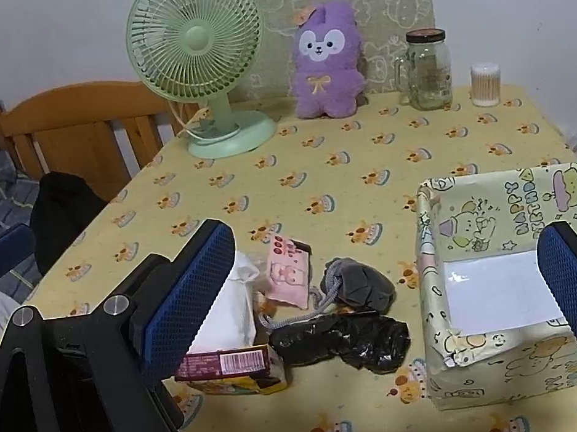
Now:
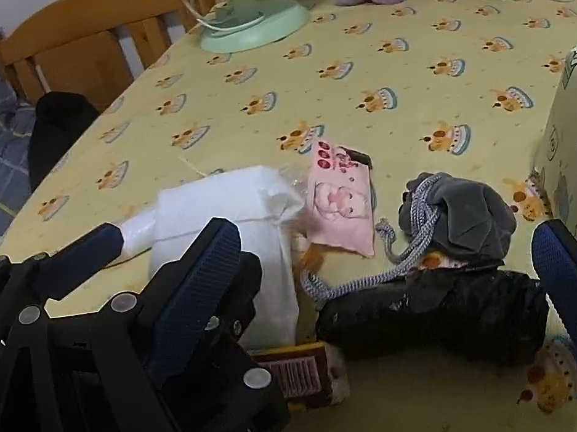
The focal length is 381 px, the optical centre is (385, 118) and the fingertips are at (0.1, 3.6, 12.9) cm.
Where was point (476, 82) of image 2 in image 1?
[394, 189]
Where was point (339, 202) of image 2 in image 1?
[286, 275]
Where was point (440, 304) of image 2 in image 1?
[333, 330]
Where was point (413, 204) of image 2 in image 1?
[327, 276]
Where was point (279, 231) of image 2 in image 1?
[244, 287]
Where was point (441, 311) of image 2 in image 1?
[334, 334]
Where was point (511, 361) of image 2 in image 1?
[380, 369]
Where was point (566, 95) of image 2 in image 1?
[416, 213]
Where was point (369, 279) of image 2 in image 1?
[298, 318]
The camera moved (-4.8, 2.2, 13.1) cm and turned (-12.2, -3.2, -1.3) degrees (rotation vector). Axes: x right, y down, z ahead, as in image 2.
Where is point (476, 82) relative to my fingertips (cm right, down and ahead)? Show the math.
Same point in image 1: (394, 189)
Lens distortion: small
With the camera's turn undone = (394, 189) rotated by (12.2, 3.2, 1.3) degrees = (414, 108)
Disparity in x = 414 - 476 = -62 px
Pixels from centre = 414 - 385 = 29 px
Depth = (focal length * move right - pixels from centre * move ahead) / disparity = (381 * (-4.8) - 29 * 13.1) / (-62) = (-1828.8 - 379.9) / (-62) = -2208.7 / (-62) = 35.6 cm
Right of the camera: about 8.7 cm
Down from the camera: about -3.5 cm
Offset = (right, down, depth) - fingertips = (8.7, -3.5, 35.6) - (0.1, 3.6, 12.9) = (8.6, -7.1, 22.7) cm
Is that point where the fingertips would close? no
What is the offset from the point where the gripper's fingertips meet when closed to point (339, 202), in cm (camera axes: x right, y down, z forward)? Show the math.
Same point in image 1: (286, 275)
Lens distortion: too large to triangulate
Depth: about 21.9 cm
Right of the camera = (x - centre x) * depth / focal length = (339 - 385) * 21.9 / 381 = -2.6 cm
Down from the camera = (y - centre y) * depth / focal length = (202 - 118) * 21.9 / 381 = 4.8 cm
Offset = (right, down, depth) - fingertips = (-2.6, 4.8, 21.9) - (0.1, 3.6, 12.9) = (-2.7, 1.2, 9.0) cm
Is that point where the fingertips would close? no
